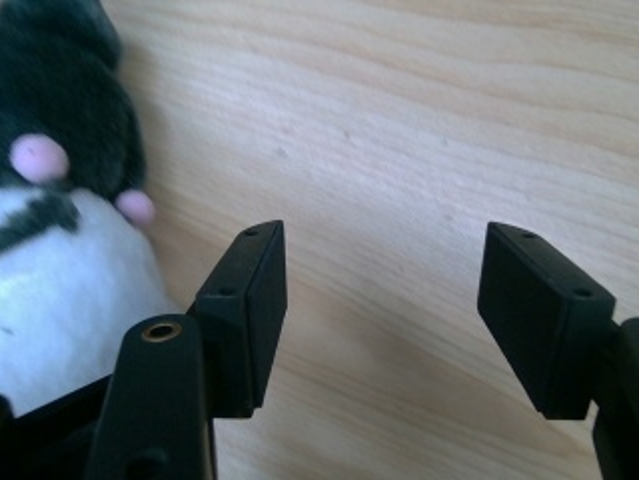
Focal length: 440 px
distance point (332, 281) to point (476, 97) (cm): 8.2
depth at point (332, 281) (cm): 13.5
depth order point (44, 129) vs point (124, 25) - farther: point (124, 25)
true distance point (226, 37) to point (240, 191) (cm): 5.8
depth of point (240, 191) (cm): 14.2
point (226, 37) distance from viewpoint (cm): 15.5
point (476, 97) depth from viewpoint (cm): 14.8
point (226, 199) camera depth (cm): 14.1
